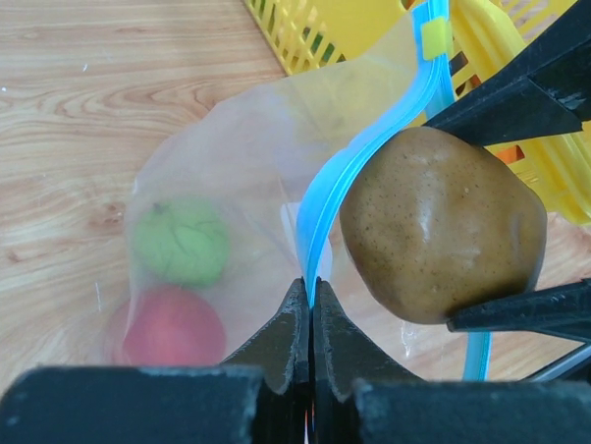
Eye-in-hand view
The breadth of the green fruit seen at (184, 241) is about 8 centimetres.
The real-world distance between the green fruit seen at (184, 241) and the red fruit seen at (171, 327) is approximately 7 centimetres.
